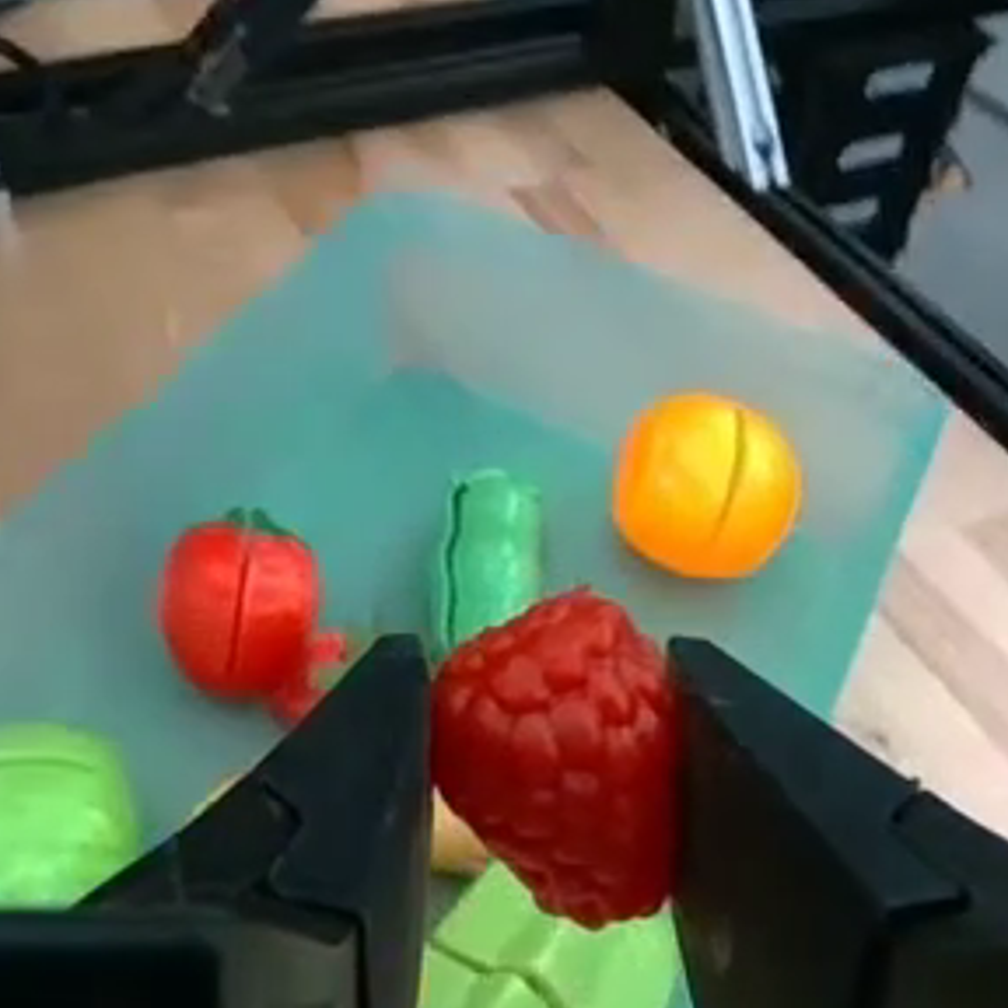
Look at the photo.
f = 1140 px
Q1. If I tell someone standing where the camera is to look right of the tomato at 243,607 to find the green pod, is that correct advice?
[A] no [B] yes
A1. B

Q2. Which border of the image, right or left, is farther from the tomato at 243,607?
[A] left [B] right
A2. B

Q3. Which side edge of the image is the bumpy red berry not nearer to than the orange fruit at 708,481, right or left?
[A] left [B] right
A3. B

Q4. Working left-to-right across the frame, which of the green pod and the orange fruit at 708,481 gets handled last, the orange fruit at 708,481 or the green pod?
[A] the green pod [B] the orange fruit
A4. B

